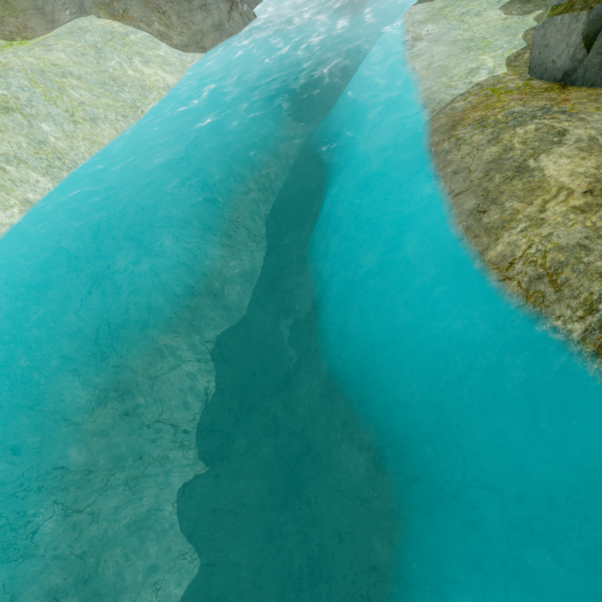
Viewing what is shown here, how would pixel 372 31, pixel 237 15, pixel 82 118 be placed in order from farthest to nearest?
pixel 372 31, pixel 237 15, pixel 82 118

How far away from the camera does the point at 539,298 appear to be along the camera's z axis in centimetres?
586

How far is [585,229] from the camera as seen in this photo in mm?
5625

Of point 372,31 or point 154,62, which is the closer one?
point 154,62

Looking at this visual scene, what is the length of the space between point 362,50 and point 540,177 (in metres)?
23.8

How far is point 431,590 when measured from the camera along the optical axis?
6391 millimetres

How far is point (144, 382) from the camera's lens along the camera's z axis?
12.8m

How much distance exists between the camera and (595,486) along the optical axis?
5160mm

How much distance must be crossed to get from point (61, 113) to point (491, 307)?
20154mm

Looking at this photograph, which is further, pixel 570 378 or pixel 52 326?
pixel 52 326

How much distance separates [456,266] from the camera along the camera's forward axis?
23.9 ft

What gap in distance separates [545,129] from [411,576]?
36.0ft

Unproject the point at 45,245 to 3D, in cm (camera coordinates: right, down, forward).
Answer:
(-1122, -246, 1323)

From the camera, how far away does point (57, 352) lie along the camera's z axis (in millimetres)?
11844

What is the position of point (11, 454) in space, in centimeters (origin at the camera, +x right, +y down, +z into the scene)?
(-995, 529, 1036)

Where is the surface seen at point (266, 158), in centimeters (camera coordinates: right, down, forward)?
(-220, -913, 1928)

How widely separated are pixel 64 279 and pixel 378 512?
14.9 m

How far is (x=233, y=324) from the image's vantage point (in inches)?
606

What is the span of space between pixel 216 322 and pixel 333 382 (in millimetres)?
7176

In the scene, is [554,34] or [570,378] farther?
[554,34]

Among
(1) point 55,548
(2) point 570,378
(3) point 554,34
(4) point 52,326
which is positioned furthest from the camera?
(4) point 52,326

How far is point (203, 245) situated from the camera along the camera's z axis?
1491 centimetres

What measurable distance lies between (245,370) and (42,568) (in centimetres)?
928
